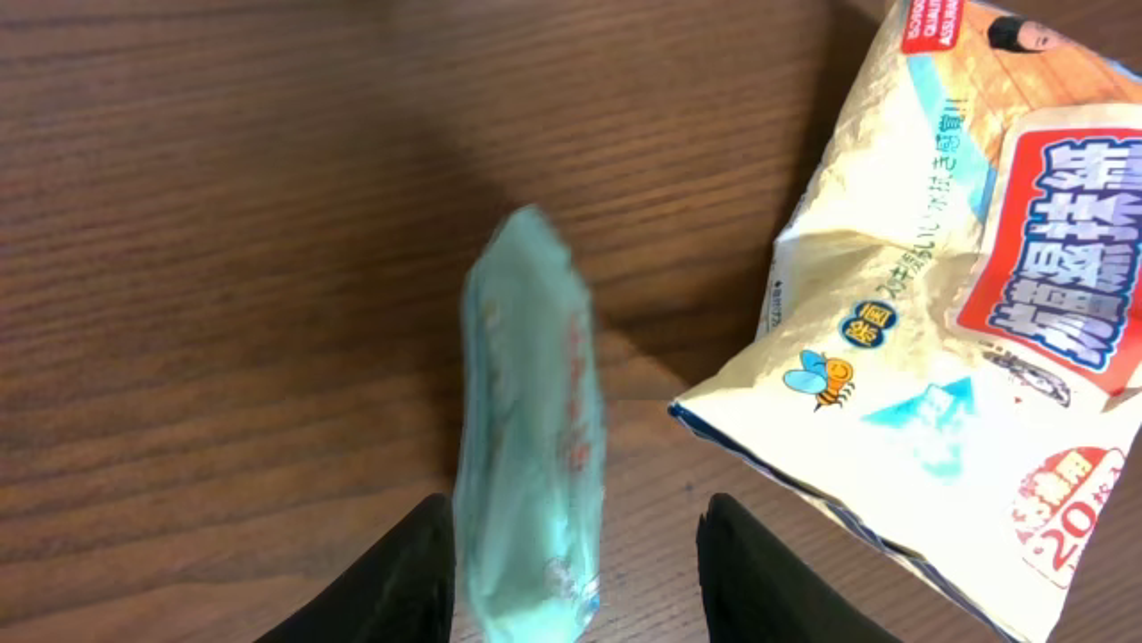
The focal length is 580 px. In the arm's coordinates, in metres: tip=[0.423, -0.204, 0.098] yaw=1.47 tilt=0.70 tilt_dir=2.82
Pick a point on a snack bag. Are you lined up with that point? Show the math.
Snack bag: pixel (964, 304)
Where the gripper would land if it went straight down: (513, 488)
Gap right in the image ~ 0.124 m
Gap up in the image ~ 0.055 m
Image right, in the arm's axes = (cos(yaw), sin(yaw)) = (cos(1.47), sin(1.47)) = (0.101, 0.995)
Image up, in the arm's axes = (-sin(yaw), cos(yaw)) = (-0.995, 0.101)
Move = gap right * image right + gap up * image up = 0.124 * (0.101, 0.995) + 0.055 * (-0.995, 0.101) = (-0.042, 0.129) m
Target = tip + move = (0.423, -0.204) + (-0.042, 0.129) = (0.381, -0.075) m
Length of the move = sqrt((-0.042)**2 + 0.129**2) = 0.136 m
Lined up (within 0.02 m)? 0.136 >= 0.02, so no
